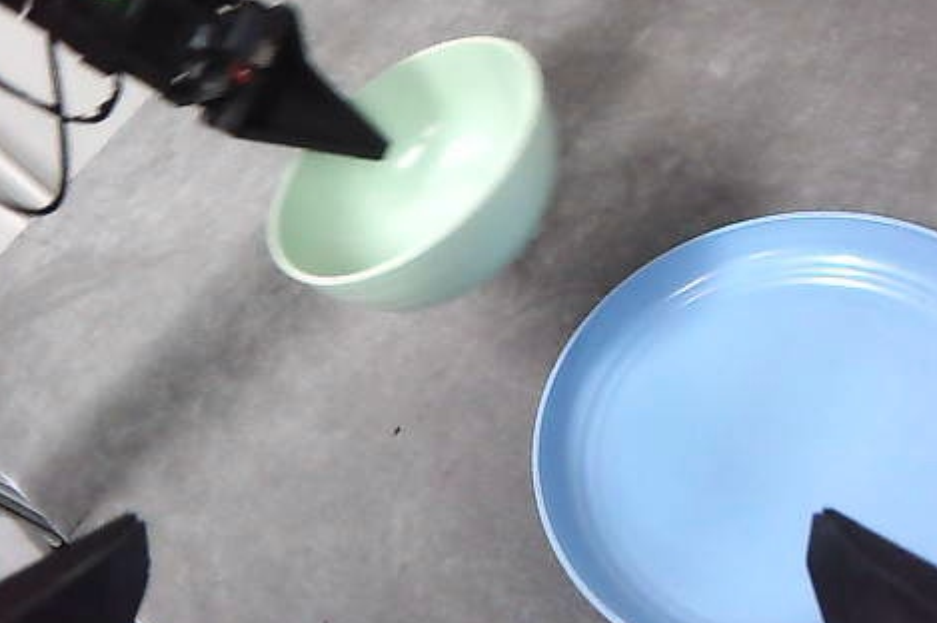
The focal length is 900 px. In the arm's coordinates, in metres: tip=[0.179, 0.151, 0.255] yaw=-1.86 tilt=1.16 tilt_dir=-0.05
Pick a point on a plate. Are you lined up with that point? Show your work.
Plate: at (814, 436)
Going straight down, the gripper lands: below the image
Error right in the image ≈ 0.032 m
Error up in the image ≈ 0.145 m
Image right, in the arm's axes = (cos(yaw), sin(yaw)) = (cos(-1.86), sin(-1.86)) = (-0.285, -0.958)
Image up, in the arm's axes = (-sin(yaw), cos(yaw)) = (0.958, -0.285)
Move = error right · image right + error up · image up = 0.032 · (-0.285, -0.958) + 0.145 · (0.958, -0.285) = (0.130, -0.072) m
Target = tip + move = (0.179, 0.151) + (0.130, -0.072) = (0.309, 0.079) m
Distance to move = √(0.130² + (-0.072)²) = 0.149 m
Lined up (within 0.02 m)? 0.149 ≥ 0.02, so no
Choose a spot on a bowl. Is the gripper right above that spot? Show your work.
Bowl: at (412, 178)
Going straight down, the gripper lands: below the image
Error right in the image ≈ -0.110 m
Error up in the image ≈ 0.293 m
Image right, in the arm's axes = (cos(yaw), sin(yaw)) = (cos(-1.86), sin(-1.86)) = (-0.285, -0.958)
Image up, in the arm's axes = (-sin(yaw), cos(yaw)) = (0.958, -0.285)
Move = error right · image right + error up · image up = -0.110 · (-0.285, -0.958) + 0.293 · (0.958, -0.285) = (0.312, 0.022) m
Target = tip + move = (0.179, 0.151) + (0.312, 0.022) = (0.491, 0.173) m
Distance to move = √(0.312² + 0.022²) = 0.313 m
Lined up (within 0.02 m)? 0.313 ≥ 0.02, so no
